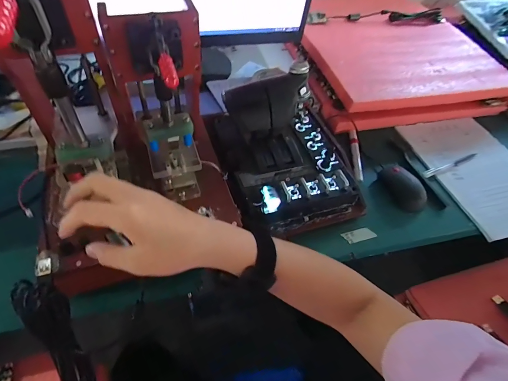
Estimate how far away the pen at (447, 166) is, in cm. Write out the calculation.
Opposite edges: (424, 175), (477, 153)
Real size parallel to the image plane ≈ 11.6 cm
Size in pixels = √((477 − 424)² + (175 − 153)²) = 57 px
Focal length ≈ 290 px
Distance from the camera = focal length × real size ÷ size in pixels = 290 × 11.6 ÷ 57 = 59.0 cm
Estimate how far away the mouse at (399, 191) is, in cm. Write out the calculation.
Opposite edges: (387, 164), (420, 211)
Real size parallel to the image plane ≈ 10.7 cm
Size in pixels = √((420 − 387)² + (211 − 164)²) = 57 px
Distance from the camera = focal length × real size ÷ size in pixels = 290 × 10.7 ÷ 57 = 54.4 cm
